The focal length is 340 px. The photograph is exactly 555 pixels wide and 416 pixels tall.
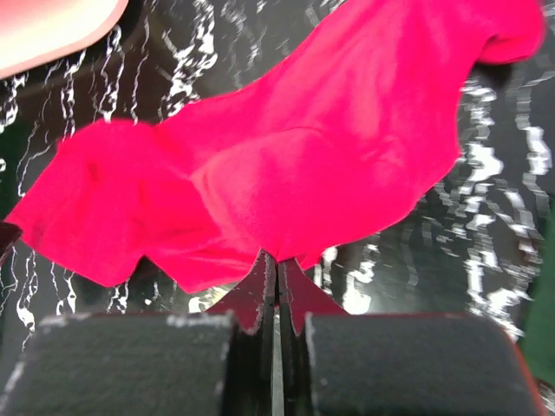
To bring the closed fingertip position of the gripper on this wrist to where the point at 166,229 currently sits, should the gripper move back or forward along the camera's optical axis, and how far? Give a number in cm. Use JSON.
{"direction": "forward", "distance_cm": 21.2}

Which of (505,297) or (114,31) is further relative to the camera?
(114,31)

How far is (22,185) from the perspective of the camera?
0.437 meters

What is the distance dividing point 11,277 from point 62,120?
0.691 feet

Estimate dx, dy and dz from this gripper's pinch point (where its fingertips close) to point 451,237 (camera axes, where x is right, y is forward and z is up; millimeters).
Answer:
(175, 194, -6)

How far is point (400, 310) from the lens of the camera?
1.107 ft

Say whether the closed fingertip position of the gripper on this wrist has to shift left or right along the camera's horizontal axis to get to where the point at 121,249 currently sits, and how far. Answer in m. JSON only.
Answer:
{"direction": "left", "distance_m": 0.172}

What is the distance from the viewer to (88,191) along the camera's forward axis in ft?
1.283

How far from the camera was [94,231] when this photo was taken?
38.2 cm

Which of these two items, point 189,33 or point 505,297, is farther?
point 189,33

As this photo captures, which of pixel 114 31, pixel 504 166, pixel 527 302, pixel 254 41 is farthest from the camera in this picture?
pixel 114 31

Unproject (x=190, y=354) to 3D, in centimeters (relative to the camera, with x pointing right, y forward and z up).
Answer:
(-0.9, 3.2, -1.3)

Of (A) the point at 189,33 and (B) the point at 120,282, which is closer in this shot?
(B) the point at 120,282

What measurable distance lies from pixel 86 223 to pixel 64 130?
14.7 cm

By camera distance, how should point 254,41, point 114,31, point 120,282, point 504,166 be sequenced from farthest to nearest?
point 114,31 → point 254,41 → point 120,282 → point 504,166

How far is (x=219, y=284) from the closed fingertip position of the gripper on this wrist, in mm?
214

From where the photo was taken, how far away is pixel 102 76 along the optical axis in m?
0.451

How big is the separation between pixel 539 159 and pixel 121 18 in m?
0.545

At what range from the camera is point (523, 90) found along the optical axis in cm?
36.1

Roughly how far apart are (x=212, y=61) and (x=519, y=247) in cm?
40.6

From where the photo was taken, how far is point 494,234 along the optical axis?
337mm

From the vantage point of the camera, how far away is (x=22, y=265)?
1.360 ft

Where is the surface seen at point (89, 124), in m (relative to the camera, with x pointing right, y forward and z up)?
(-0.248, 0.437, 0.113)

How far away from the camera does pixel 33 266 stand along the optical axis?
0.412 m

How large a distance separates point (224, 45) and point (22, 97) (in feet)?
0.964

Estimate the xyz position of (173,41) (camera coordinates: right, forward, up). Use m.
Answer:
(-0.141, 0.444, 0.225)

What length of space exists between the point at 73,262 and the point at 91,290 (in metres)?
0.040
